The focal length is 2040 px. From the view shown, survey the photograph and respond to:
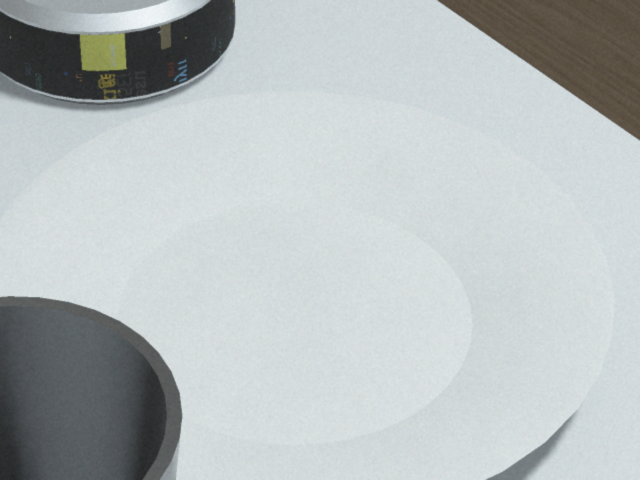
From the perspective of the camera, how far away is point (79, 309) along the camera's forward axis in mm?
423

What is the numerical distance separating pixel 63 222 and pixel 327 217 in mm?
78

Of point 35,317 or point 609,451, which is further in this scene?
point 609,451

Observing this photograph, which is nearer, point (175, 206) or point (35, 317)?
point (35, 317)

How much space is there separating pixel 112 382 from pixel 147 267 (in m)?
0.164

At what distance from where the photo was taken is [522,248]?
58.5 centimetres

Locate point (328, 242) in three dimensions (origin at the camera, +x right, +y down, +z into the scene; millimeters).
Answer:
(2, 1, 598)

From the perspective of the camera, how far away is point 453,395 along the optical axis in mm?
548

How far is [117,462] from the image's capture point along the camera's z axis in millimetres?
437

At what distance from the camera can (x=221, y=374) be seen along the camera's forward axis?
1.822ft

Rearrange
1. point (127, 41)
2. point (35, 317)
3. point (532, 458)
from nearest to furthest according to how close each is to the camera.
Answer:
point (35, 317) < point (532, 458) < point (127, 41)

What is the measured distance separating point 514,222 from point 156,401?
0.205 meters

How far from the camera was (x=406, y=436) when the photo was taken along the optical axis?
0.533 meters

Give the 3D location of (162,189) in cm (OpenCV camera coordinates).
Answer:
(-4.7, -1.5, 60.6)

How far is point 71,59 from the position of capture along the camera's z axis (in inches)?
25.08

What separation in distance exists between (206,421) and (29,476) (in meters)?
0.098

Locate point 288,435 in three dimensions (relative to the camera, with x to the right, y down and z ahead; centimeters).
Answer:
(-0.8, 5.2, 53.8)

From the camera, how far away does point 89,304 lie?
571 millimetres

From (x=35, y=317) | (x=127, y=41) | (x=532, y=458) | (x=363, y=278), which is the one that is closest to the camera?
(x=35, y=317)

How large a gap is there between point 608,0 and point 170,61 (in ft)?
5.407

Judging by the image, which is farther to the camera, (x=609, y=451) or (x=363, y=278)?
(x=363, y=278)

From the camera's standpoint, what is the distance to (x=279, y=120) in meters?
0.625

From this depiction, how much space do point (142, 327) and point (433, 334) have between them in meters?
0.081
